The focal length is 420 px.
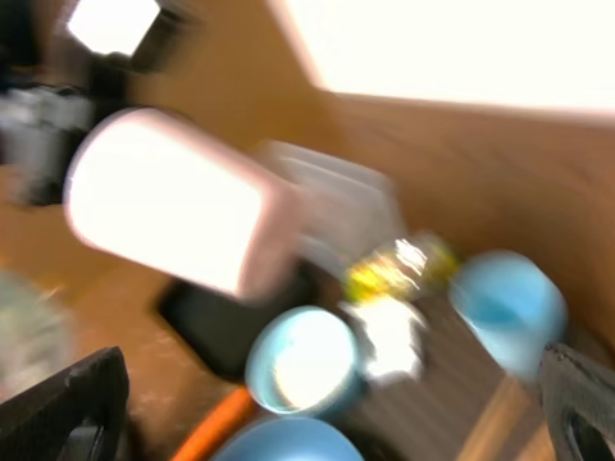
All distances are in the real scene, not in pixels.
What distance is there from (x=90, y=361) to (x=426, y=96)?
2.707 ft

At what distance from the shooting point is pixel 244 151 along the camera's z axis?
1053 millimetres

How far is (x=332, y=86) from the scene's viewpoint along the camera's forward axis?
105.2 centimetres

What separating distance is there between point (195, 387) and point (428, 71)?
0.66 meters

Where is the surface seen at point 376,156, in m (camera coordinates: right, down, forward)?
(0.125, -0.133, 0.746)

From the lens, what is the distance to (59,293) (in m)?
0.94

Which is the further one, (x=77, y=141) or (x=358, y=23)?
(x=358, y=23)

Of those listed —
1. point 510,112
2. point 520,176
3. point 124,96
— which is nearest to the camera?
point 124,96

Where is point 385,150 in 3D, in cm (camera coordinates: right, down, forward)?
(14.2, -14.6, 74.9)

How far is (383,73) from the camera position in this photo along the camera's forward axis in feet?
2.81

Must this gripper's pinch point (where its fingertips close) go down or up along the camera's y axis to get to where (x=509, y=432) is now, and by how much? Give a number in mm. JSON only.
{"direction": "down", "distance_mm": 136}

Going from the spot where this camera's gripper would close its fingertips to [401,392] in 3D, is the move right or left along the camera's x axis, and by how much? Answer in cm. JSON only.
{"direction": "right", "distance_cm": 8.9}

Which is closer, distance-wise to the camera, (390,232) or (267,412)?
(267,412)

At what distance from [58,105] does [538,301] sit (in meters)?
0.36

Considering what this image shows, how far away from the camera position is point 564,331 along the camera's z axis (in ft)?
1.22

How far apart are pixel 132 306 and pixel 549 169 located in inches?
29.18

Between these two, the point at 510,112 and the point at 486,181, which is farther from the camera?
the point at 510,112

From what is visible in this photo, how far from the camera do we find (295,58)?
3.409 feet

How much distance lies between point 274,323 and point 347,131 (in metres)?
0.47

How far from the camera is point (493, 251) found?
479 millimetres

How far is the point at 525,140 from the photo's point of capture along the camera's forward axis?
22.91 inches

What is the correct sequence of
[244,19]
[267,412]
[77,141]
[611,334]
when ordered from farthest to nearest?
[244,19], [267,412], [611,334], [77,141]

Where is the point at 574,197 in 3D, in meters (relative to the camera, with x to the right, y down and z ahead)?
(0.319, -0.039, 0.472)

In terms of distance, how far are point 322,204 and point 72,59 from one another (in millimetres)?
519

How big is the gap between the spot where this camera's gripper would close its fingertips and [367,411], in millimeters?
362

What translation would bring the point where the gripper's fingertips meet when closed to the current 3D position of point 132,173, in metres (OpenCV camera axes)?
(-0.089, -0.061, 0.107)

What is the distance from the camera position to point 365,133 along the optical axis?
32.52 inches
